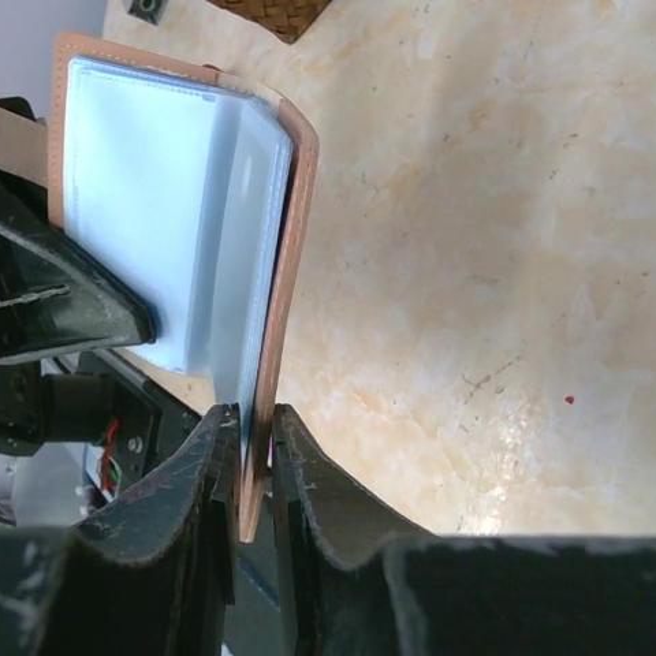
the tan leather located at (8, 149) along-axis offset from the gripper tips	8.8 centimeters
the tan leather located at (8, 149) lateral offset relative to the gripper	left 8.0 centimeters
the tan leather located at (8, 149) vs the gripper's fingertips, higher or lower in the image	higher
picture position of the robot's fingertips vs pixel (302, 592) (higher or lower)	higher
